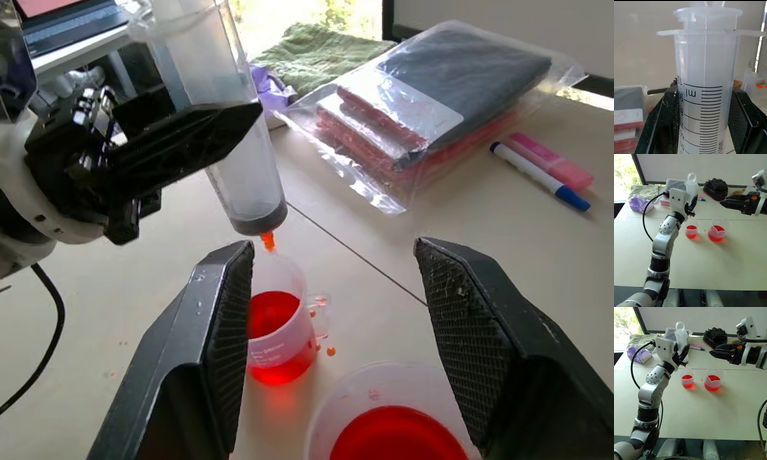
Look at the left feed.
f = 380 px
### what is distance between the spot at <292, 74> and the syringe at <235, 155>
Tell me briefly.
The vector from the spot at <292, 74> to the syringe at <235, 155> has a length of 45.2cm.

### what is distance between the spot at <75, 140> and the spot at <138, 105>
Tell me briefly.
The vector from the spot at <75, 140> to the spot at <138, 105> has a length of 5.8cm.

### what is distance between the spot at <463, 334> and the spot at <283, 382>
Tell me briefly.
The vector from the spot at <463, 334> to the spot at <283, 382> has a length of 25.4cm.

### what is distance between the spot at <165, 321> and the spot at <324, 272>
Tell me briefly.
The vector from the spot at <165, 321> to the spot at <324, 272> has a length of 30.9cm.

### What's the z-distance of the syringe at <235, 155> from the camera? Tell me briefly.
Seen from the camera, the syringe at <235, 155> lies at a depth of 19.3cm.

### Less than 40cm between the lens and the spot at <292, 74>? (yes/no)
no

